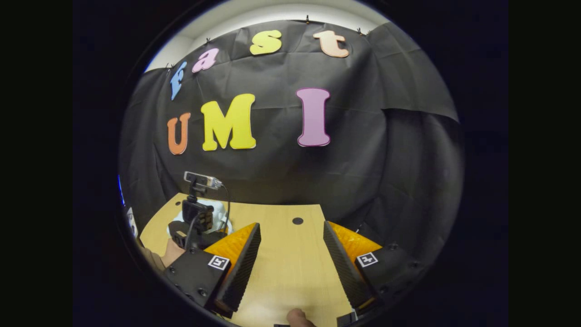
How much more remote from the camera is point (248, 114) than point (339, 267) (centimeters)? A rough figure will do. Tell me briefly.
Around 59 cm, I think.
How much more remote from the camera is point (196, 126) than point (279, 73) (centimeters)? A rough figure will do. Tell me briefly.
Around 11 cm, I think.
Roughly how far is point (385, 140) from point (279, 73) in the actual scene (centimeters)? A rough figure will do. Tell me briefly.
About 74 cm.
